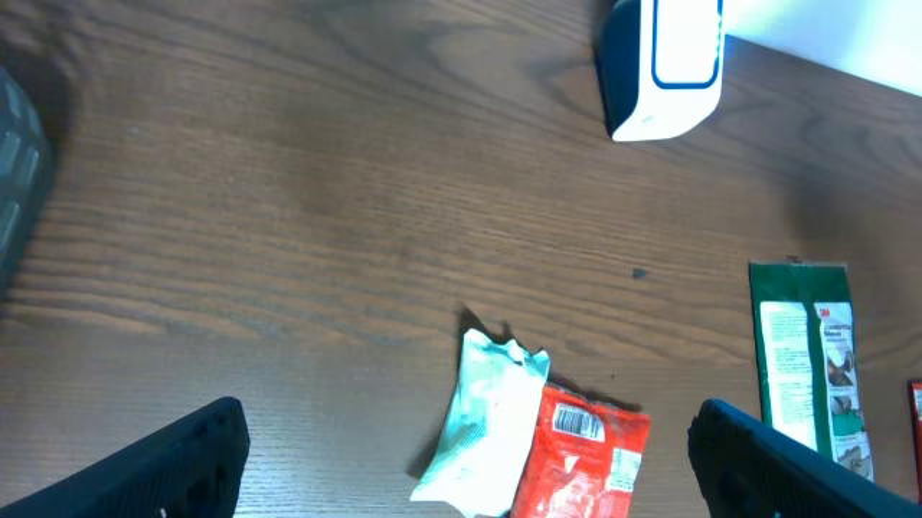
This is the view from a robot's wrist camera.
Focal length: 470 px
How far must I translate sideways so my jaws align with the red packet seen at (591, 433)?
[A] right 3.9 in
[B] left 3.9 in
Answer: [A] right 3.9 in
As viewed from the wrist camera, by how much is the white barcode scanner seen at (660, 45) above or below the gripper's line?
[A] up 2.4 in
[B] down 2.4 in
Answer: [A] up 2.4 in
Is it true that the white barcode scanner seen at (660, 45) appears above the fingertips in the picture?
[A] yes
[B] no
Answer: [A] yes
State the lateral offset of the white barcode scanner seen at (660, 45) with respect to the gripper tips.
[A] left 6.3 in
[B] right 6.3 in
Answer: [B] right 6.3 in
